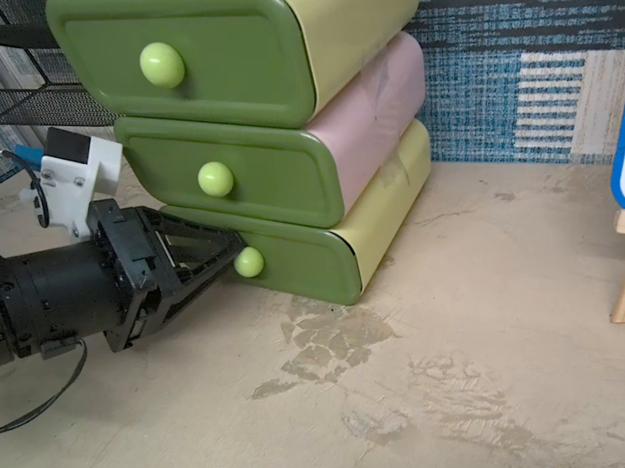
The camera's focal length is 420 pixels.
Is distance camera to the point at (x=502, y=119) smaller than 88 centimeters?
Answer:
yes
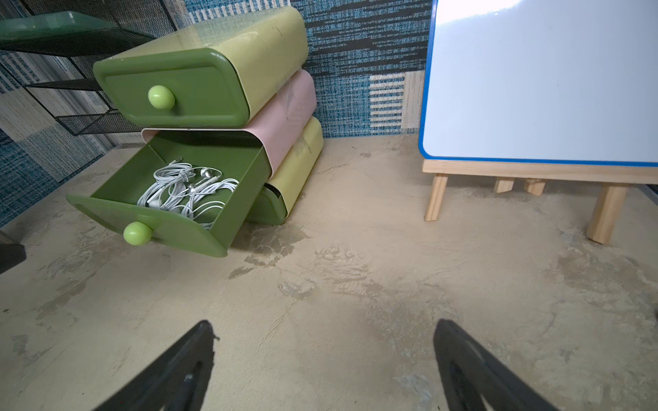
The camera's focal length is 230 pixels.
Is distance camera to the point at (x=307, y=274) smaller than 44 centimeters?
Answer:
yes
